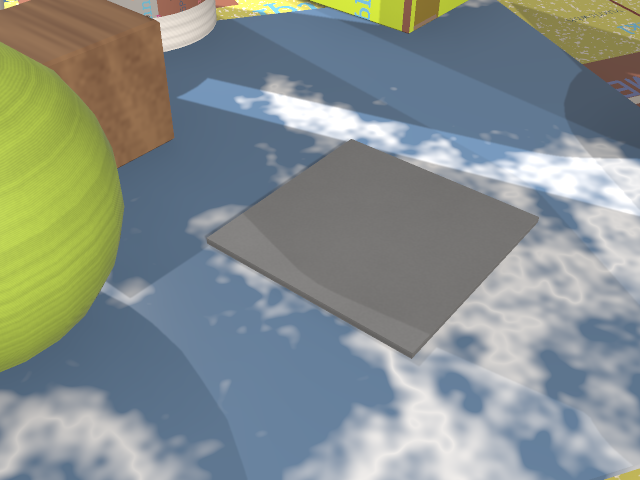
Measured from the camera, the closer of the spot at x=275, y=410 and the spot at x=541, y=23 is the spot at x=275, y=410.
Looking through the camera, the spot at x=435, y=316 is about 189 mm away.
The distance between the lens and the spot at x=8, y=265 is 138 mm.
The extra depth of the spot at x=263, y=407 over the spot at x=23, y=198 is 30 mm.
Measured from the camera, the farther of the spot at x=77, y=264 and the tile at x=377, y=242 is the tile at x=377, y=242.
In the real scene, the spot at x=541, y=23 and the tile at x=377, y=242 are separated by 186 mm, point to point.
